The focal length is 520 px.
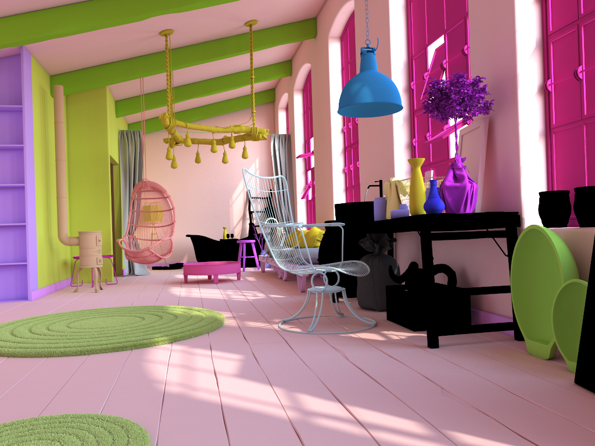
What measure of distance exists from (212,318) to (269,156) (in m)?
8.51

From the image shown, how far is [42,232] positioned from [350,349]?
17.0 ft

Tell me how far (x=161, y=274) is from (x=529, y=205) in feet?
25.1

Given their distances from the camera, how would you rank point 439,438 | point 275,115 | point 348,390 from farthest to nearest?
1. point 275,115
2. point 348,390
3. point 439,438

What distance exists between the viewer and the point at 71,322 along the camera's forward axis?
13.8ft

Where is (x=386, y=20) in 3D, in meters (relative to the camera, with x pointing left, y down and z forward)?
(-0.93, -2.18, 5.40)

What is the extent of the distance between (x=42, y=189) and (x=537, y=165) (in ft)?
19.7

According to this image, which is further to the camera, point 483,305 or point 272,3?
point 272,3

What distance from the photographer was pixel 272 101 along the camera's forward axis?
40.3 feet

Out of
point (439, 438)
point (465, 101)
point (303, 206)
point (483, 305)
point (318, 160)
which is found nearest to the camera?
point (439, 438)

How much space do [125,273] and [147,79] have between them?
3.47m

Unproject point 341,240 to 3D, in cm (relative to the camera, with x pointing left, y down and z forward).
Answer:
(-46, 12, 544)

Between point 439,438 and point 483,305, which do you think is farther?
point 483,305

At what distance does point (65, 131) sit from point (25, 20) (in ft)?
9.81

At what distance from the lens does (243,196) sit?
12.2 m

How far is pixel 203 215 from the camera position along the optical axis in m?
12.0

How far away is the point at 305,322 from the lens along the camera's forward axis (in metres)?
4.16

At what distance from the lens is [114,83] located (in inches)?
301

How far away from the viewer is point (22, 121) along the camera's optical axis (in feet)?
20.3

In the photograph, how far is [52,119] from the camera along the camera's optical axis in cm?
744

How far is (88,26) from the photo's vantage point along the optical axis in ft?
18.4

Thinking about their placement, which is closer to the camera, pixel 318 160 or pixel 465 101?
pixel 465 101

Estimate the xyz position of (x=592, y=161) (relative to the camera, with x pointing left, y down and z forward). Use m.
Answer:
(-1.72, -0.39, 3.00)
